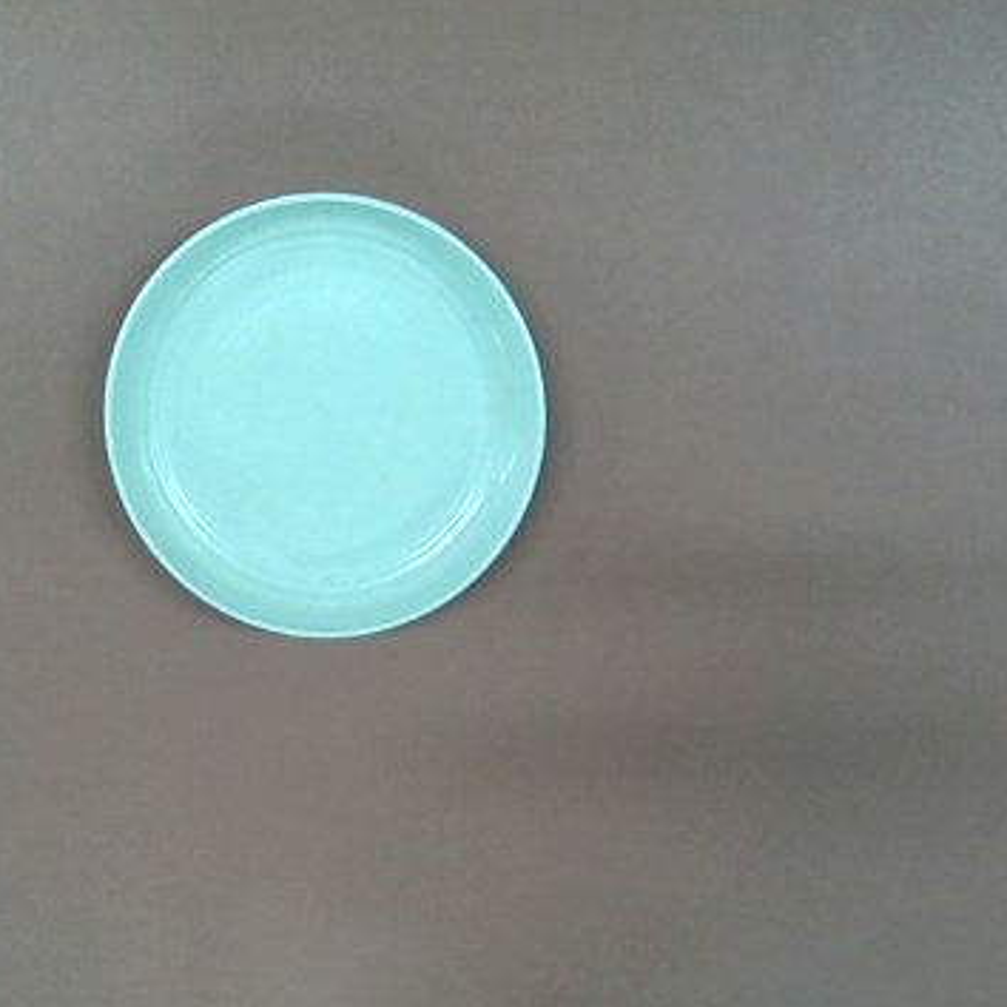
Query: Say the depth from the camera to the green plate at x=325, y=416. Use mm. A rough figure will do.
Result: 514 millimetres, roughly.
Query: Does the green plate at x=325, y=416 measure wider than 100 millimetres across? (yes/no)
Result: Yes
